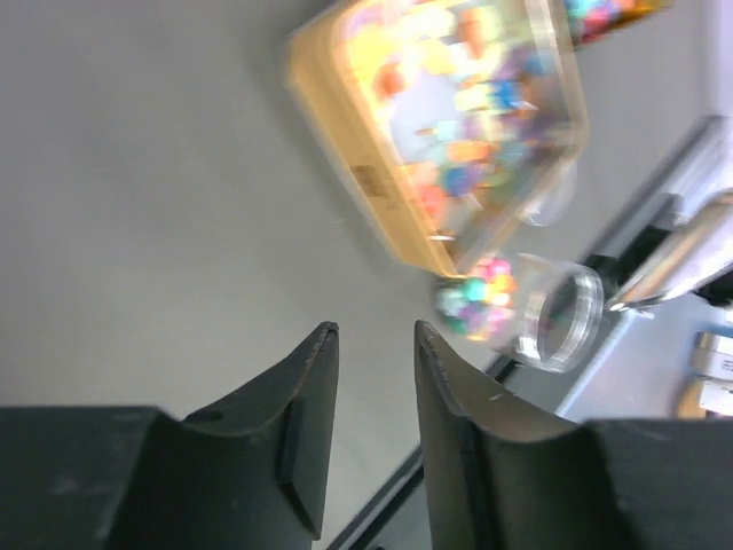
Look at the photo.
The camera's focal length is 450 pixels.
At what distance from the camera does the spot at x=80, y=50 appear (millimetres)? About 202 mm.
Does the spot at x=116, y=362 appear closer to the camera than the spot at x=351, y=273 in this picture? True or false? True.
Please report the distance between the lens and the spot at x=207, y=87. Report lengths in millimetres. About 238 mm.
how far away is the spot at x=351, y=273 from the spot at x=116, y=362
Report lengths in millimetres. About 156 mm.
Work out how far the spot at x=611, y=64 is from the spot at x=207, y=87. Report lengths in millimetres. About 437 mm.
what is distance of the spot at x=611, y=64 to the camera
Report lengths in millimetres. About 475 mm.
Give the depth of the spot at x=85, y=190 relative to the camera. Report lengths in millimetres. About 214 mm.
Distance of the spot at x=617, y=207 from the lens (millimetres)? About 555 mm.
